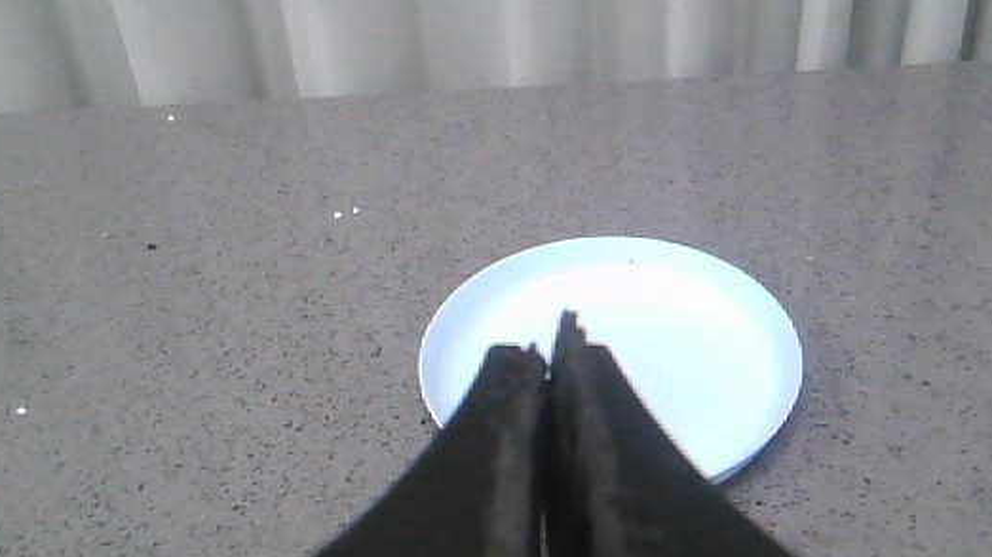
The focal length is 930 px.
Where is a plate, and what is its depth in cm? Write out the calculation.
Position in the image: (705, 345)
Opposite edges: (438, 310), (799, 383)
Size in pixels = sqrt((799 - 438)**2 + (383 - 310)**2) = 368 px
Actual size ~ 18.5 cm
Distance = focal length * actual size / size in pixels = 930 * 18.5 / 368 = 46.8 cm
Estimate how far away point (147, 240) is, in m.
0.598
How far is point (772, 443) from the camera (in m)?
0.425
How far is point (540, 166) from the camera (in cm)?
65.0
